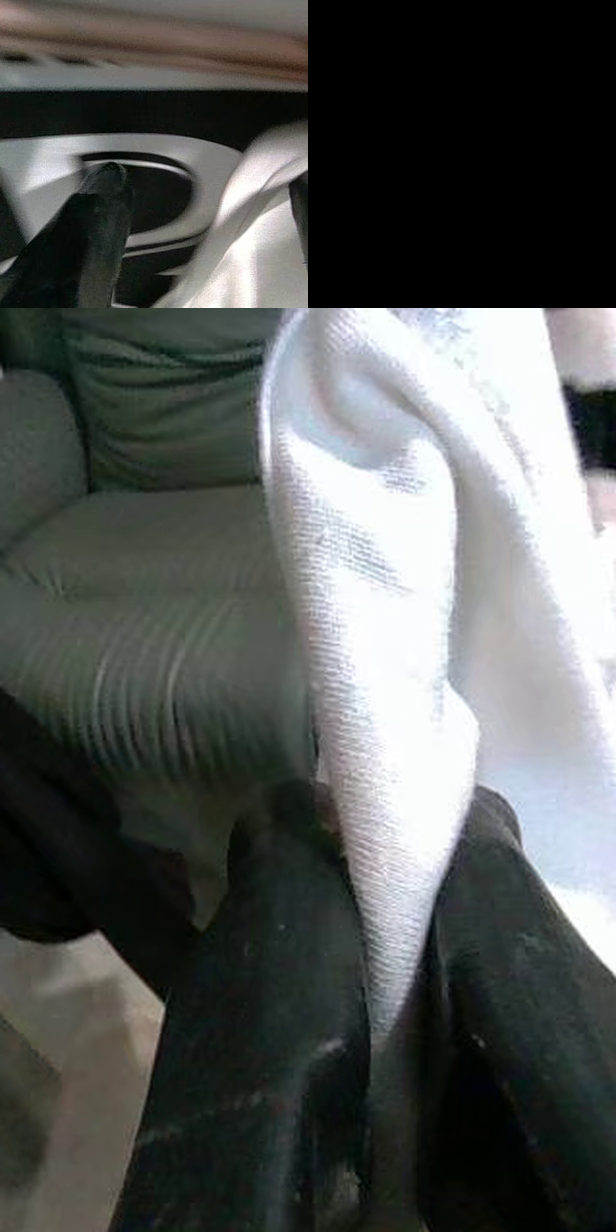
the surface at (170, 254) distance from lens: 13cm.
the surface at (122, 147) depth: 10cm.
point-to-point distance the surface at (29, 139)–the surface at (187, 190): 5cm.
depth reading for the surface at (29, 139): 10cm.
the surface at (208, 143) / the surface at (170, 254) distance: 5cm.
